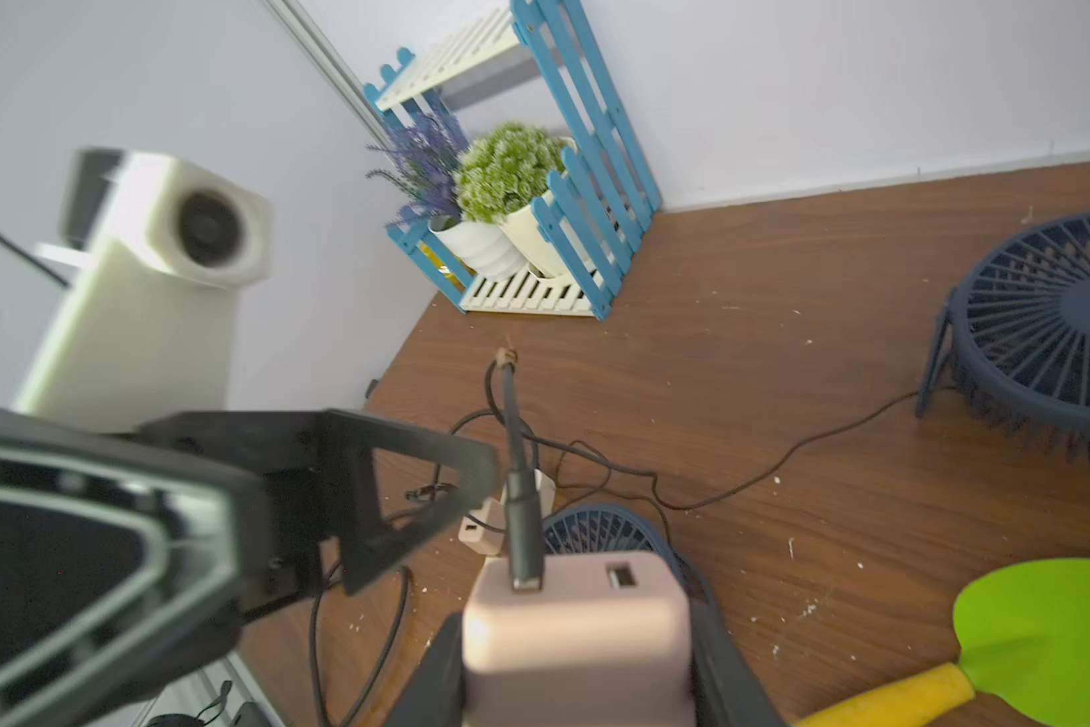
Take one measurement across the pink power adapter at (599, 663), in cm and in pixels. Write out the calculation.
Real size ≈ 3.8 cm
Opposite edges: (463, 663), (690, 663)
Size in pixels = 690 − 463 = 227 px
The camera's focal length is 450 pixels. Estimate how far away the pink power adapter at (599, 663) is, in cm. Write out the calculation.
Distance from the camera = focal length × real size / size in pixels = 450 × 3.8 / 227 = 7.5 cm
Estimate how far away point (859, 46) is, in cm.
41.4
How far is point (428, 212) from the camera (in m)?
0.63
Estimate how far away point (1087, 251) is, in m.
0.26
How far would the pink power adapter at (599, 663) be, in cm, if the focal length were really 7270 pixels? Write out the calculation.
Distance from the camera = focal length × real size / size in pixels = 7270 × 3.8 / 227 = 121.7 cm
